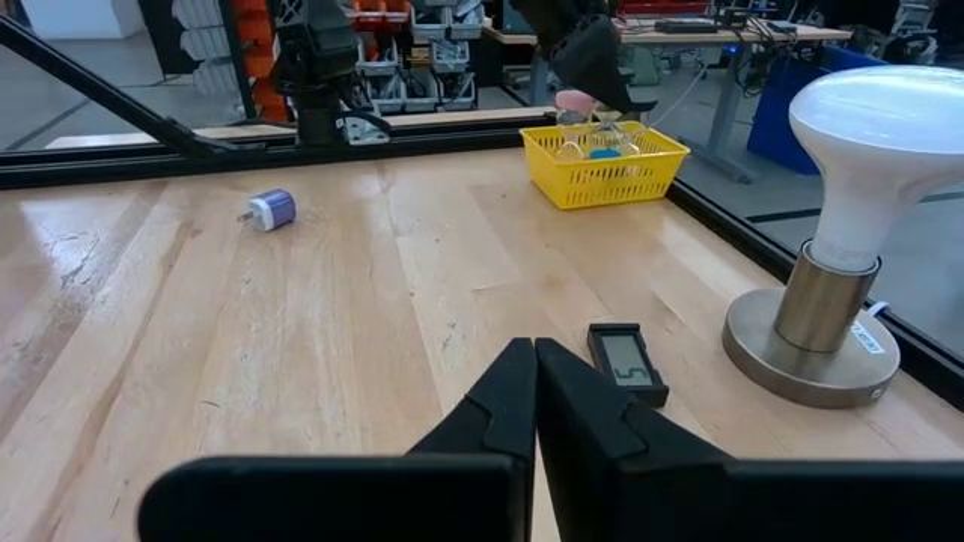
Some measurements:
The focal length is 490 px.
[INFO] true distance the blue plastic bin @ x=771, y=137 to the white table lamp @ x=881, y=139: 124.9 inches
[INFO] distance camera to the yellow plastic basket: 20.0 inches
